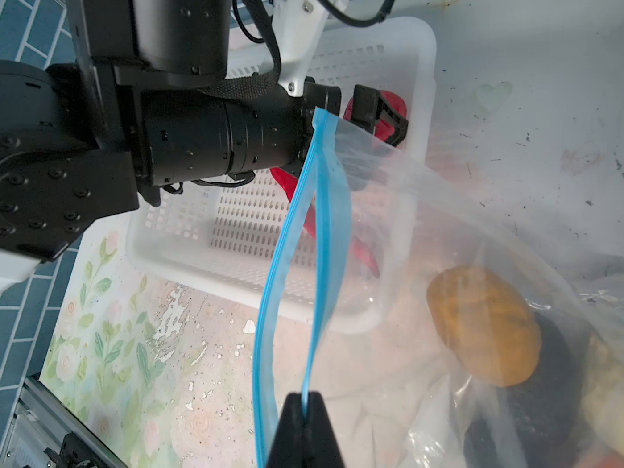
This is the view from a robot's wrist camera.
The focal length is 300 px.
am i right that the spot at pixel (211,2) is further from camera than the spot at pixel (23,57)
(a) Yes
(b) No
b
Distance of the spot at pixel (407,123) from the lens?
(a) 239 mm
(b) 136 mm
a
Farther one, the spot at pixel (221,415) or the spot at pixel (252,130)?
(a) the spot at pixel (252,130)
(b) the spot at pixel (221,415)
b
is the spot at pixel (229,399) further away than 300 mm from cam
(a) No
(b) Yes
b
Give me the depth of the spot at pixel (134,104).
(a) 216 mm
(b) 145 mm
b
